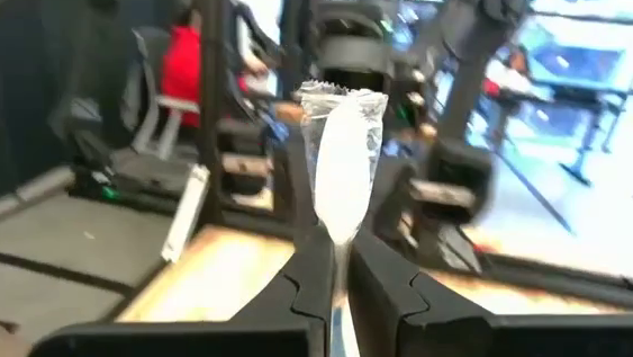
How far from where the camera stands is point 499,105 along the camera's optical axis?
12.625ft

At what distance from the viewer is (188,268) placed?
1.678 feet

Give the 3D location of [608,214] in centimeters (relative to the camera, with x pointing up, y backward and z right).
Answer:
(-28.8, -293.2, 233.2)

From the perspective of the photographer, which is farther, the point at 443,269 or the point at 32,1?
the point at 32,1

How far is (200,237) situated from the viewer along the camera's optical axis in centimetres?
59.1

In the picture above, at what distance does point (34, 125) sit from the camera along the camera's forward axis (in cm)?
227.2

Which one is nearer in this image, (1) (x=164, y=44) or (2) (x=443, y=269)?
(2) (x=443, y=269)

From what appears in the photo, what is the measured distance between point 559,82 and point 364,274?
4.582m

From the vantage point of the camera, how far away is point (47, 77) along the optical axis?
7.547 ft

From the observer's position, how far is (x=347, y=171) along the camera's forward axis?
9.7cm

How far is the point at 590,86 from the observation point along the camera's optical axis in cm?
375.8

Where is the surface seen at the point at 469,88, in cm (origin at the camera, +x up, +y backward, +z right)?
(12.1, -49.6, 20.6)

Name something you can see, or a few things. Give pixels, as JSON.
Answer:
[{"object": "wrapped toothbrush", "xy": [341, 152]}]

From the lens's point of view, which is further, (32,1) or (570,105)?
(570,105)

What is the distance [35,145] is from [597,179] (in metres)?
4.841

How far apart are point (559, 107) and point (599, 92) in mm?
391

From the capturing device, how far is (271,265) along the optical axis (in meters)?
0.543

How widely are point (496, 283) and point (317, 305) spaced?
59.3 centimetres
